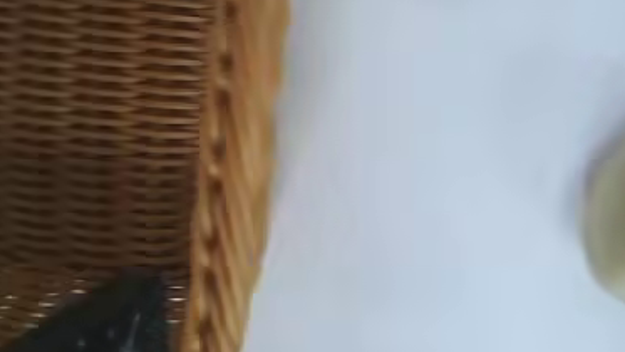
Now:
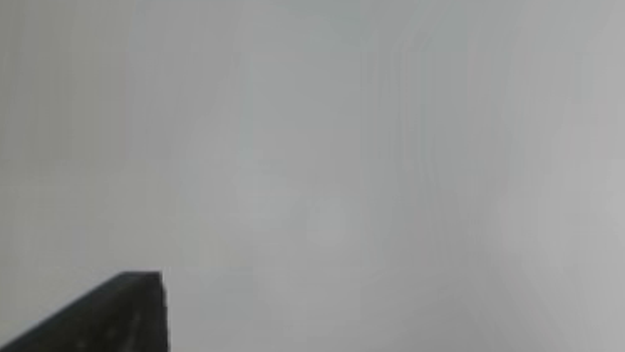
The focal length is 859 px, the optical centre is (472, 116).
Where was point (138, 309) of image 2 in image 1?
on the gripper
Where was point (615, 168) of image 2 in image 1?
out of view
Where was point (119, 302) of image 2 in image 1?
on the gripper
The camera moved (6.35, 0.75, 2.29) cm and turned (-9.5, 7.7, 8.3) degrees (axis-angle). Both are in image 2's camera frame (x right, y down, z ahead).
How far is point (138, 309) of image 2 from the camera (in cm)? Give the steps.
Match in image 1: it moves with the camera, so can't triangulate
Depth by eye ~ 10.9 cm
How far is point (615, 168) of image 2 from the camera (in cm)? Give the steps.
Match in image 1: out of view, so can't triangulate
Depth by eye ~ 31.1 cm
